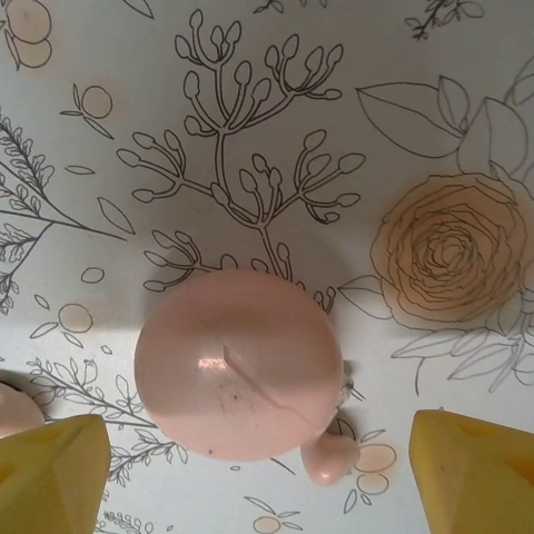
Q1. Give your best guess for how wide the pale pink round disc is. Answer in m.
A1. around 0.047 metres

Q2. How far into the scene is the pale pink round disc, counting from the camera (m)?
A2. around 0.092 metres

